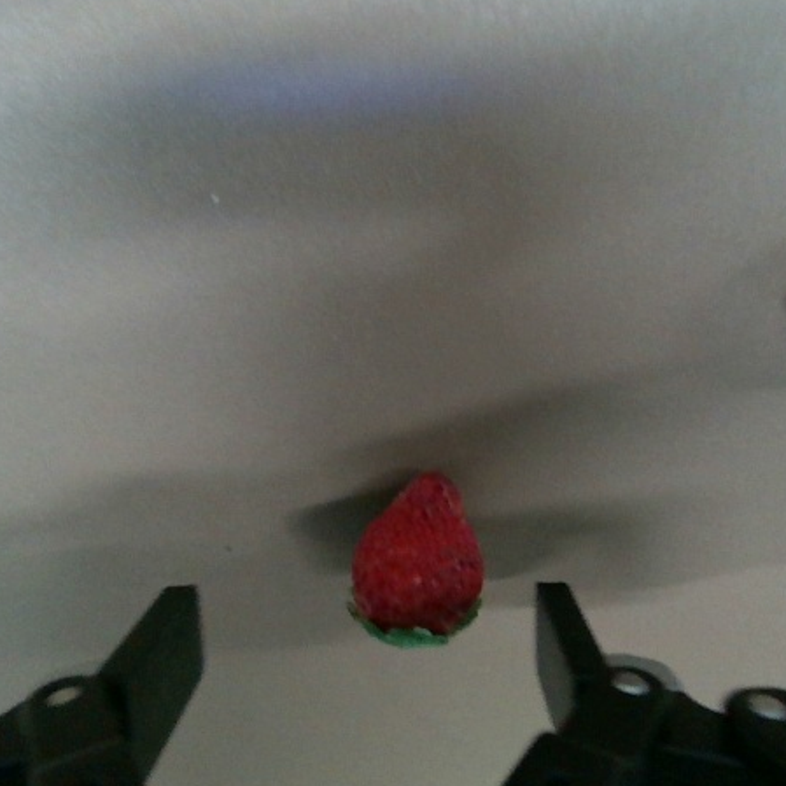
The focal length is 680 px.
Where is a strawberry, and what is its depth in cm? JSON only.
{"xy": [417, 559], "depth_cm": 14.4}
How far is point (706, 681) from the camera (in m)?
0.175
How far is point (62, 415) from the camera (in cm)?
15.4
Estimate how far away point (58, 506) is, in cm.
16.7
